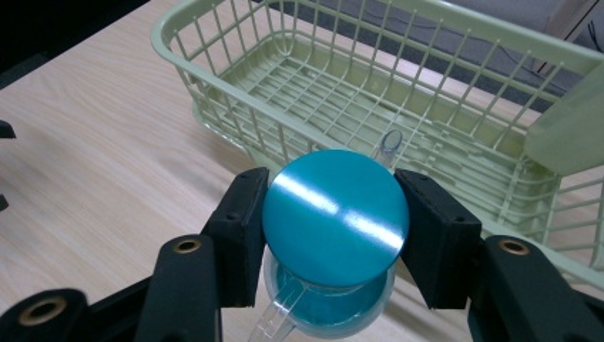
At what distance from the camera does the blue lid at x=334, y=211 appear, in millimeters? Depth: 79 mm.
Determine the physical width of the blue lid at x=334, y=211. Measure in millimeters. Best guess: 37 mm.
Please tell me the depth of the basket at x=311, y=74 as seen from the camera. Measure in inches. Close to 17.1 in.
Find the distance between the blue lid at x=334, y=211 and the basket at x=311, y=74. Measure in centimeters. Around 38.5 cm.
